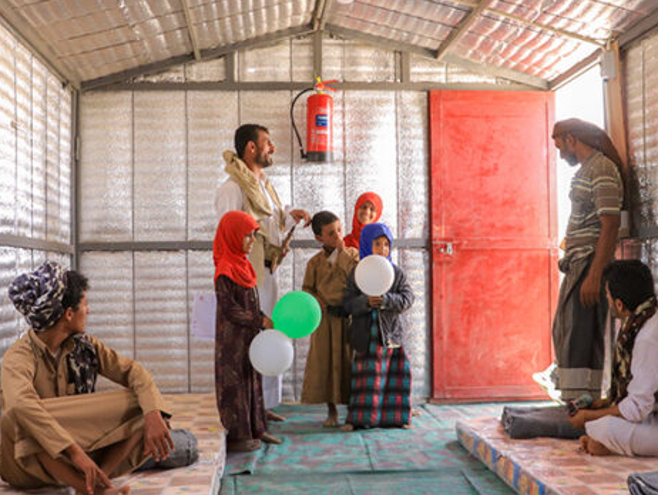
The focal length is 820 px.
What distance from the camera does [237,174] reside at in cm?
520

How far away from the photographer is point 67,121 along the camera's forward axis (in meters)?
6.37

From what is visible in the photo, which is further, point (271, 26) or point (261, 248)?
point (271, 26)

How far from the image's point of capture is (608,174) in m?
4.82

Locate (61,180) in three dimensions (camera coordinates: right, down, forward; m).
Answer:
(-2.02, -0.51, 6.21)

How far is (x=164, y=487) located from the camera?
11.5 ft

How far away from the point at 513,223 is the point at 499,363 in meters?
1.15

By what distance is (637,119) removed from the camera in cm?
535

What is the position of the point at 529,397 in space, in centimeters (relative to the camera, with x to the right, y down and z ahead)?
(162, 121, 661)

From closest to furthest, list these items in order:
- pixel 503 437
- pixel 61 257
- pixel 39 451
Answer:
1. pixel 39 451
2. pixel 503 437
3. pixel 61 257

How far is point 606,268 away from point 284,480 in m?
2.10

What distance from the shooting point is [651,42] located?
203 inches

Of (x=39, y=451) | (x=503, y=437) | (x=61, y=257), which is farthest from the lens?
(x=61, y=257)

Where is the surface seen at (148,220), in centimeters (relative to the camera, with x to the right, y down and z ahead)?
(-147, -22, 669)

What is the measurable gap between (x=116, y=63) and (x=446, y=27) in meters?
2.58

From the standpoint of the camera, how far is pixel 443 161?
6.70m

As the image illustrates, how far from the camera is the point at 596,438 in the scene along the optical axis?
3889mm

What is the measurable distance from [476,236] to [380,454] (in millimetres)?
2549

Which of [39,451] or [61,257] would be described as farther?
[61,257]

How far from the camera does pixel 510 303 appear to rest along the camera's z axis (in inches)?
262

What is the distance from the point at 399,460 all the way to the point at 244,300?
125 cm

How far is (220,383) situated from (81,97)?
3.14 metres

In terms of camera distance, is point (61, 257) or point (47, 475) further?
point (61, 257)
